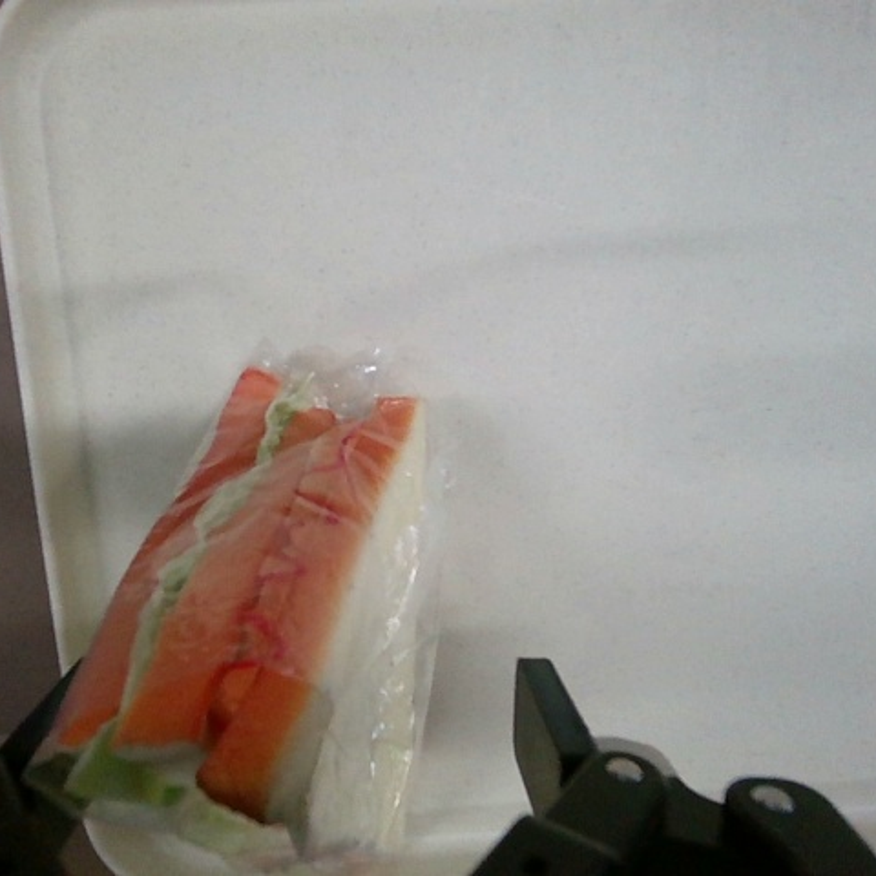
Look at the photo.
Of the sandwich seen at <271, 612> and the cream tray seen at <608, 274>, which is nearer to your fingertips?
The sandwich is the closer one.

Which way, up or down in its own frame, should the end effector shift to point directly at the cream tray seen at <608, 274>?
Go up.

